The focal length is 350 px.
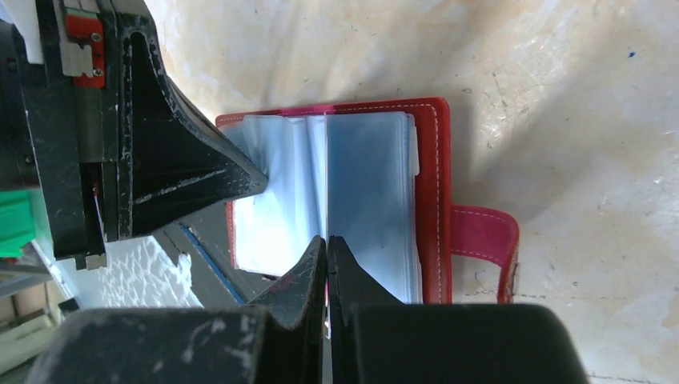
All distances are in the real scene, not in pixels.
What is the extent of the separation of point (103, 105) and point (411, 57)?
0.11 metres

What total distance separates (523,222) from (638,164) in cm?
4.0

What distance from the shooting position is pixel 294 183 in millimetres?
183

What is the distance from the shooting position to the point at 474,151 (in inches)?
5.35

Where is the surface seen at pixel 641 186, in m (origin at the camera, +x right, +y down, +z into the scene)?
(0.095, -0.003, 0.108)

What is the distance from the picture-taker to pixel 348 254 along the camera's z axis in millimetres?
119

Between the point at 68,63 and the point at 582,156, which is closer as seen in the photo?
the point at 68,63

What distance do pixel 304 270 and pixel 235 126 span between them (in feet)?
0.45

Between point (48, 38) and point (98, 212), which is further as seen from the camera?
point (98, 212)

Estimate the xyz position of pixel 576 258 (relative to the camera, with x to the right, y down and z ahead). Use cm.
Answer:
(8.6, 2.3, 12.5)

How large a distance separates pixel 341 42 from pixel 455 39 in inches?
2.07

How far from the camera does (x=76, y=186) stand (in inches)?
4.58

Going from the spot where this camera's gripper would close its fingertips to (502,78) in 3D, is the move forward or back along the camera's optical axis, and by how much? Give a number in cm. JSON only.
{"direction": "back", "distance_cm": 2.6}

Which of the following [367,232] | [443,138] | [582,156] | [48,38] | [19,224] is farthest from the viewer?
[19,224]

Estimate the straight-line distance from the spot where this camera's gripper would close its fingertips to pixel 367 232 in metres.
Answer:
0.02

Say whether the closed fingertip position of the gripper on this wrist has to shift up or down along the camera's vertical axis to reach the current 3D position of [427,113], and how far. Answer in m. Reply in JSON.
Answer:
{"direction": "up", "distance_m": 0.053}

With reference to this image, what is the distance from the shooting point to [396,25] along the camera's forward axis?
0.14 metres

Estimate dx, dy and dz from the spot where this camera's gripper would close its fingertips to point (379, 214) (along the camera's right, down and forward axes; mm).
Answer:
(22, -12, 7)

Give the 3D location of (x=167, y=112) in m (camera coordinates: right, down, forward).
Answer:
(-0.064, -0.031, 0.129)

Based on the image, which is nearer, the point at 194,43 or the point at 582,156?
the point at 582,156

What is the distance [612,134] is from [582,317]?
2.70 inches

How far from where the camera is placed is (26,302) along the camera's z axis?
16.059 feet

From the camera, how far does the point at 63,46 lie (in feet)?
0.29

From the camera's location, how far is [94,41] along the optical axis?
0.10 m

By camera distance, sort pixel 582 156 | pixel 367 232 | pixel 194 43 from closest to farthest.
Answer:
pixel 582 156, pixel 367 232, pixel 194 43

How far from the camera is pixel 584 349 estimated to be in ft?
0.43

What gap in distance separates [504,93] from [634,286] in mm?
79
